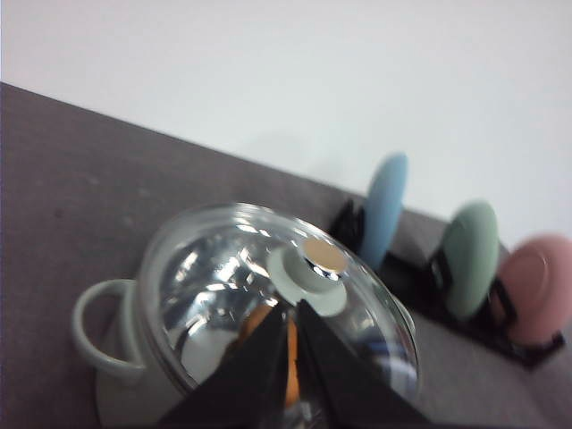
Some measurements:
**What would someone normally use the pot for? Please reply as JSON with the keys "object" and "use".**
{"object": "pot", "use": "cooking food"}

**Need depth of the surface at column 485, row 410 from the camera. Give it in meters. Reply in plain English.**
Judging by eye, the surface at column 485, row 410 is 0.569 metres from the camera.

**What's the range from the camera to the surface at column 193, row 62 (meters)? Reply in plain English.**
From the lens, the surface at column 193, row 62 is about 0.695 metres away.

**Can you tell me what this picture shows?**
A shiny metal pot with a knobbed lid and grey handles sits on a dark surface, with rounded blue, green and pink items standing in a dark holder behind it.

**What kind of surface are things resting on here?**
A dark tabletop

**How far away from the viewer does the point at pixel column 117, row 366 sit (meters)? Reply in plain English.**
The point at pixel column 117, row 366 lies at roughly 0.245 metres from the camera.

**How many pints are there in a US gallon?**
Eight pints

